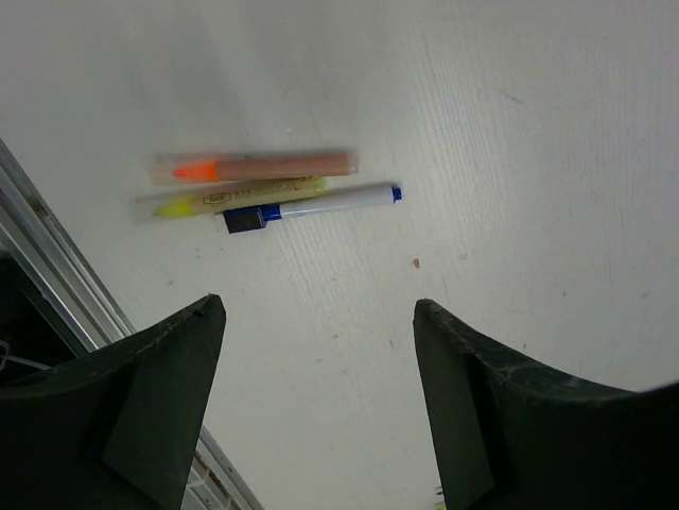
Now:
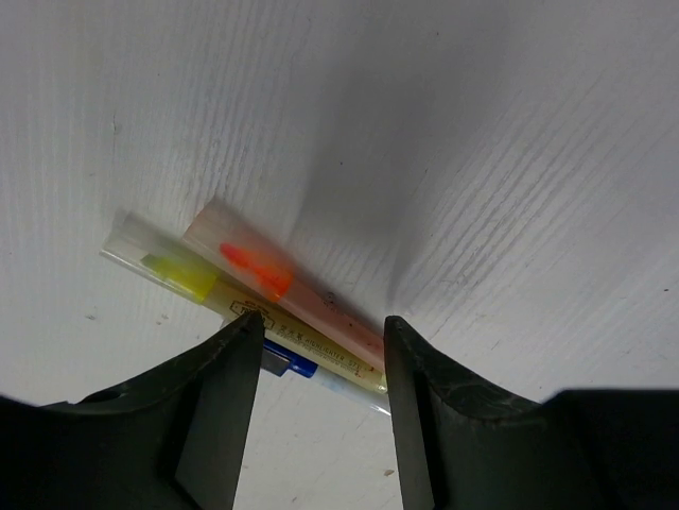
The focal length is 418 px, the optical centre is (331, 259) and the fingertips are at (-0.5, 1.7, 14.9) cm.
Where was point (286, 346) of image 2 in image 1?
[247, 205]
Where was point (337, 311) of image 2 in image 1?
[255, 161]
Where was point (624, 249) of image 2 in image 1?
out of view
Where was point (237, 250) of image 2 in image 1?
[181, 170]
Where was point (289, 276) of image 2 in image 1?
[213, 163]
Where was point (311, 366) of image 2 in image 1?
[275, 207]
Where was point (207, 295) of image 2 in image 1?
[191, 207]
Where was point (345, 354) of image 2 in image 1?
[281, 183]
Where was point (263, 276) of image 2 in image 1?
[200, 171]
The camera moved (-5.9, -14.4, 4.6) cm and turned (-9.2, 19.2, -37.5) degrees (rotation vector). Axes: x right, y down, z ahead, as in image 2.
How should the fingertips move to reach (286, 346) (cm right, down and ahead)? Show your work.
In image 1: (247, 205)
Lens distortion: small
Corrected for the turn = (247, 205) rotated by (9.2, -19.2, 37.5) degrees = (173, 32)
Shift in y = 32 - 346 = -314 px
Pixels from centre = 32 - 259 = -227 px
Depth = (focal length * move down - pixels from centre * move ahead) / shift = (418 * (-14.4) - (-227) * 4.6) / (-314) = (-6019.2 - (-1044.2)) / (-314) = -4975 / (-314) = 15.8 cm
Right of the camera = (x - centre x) * depth / focal length = (286 - 331) * 15.8 / 418 = -1.7 cm
Down from the camera = (y - centre y) * depth / focal length = (346 - 259) * 15.8 / 418 = 3.3 cm
Offset = (right, down, depth) - fingertips = (-1.7, 3.3, 15.8) - (-0.5, 1.7, 14.9) = (-1.2, 1.6, 0.9) cm
Between the fingers? maybe
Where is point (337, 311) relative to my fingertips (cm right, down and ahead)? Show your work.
In image 1: (255, 161)
Lens distortion: small
Corrected for the turn = (255, 161) rotated by (9.2, -19.2, 37.5) degrees = (213, -2)
Shift in y = -2 - 311 = -313 px
Pixels from centre = -2 - 259 = -261 px
Depth = (focal length * move down - pixels from centre * move ahead) / shift = (418 * (-14.4) - (-261) * 4.6) / (-313) = (-6019.2 - (-1200.6)) / (-313) = -4818.6 / (-313) = 15.4 cm
Right of the camera = (x - centre x) * depth / focal length = (337 - 331) * 15.4 / 418 = 0.2 cm
Down from the camera = (y - centre y) * depth / focal length = (311 - 259) * 15.4 / 418 = 1.9 cm
Offset = (right, down, depth) - fingertips = (0.2, 1.9, 15.4) - (-0.5, 1.7, 14.9) = (0.7, 0.2, 0.5) cm
Between the fingers? yes
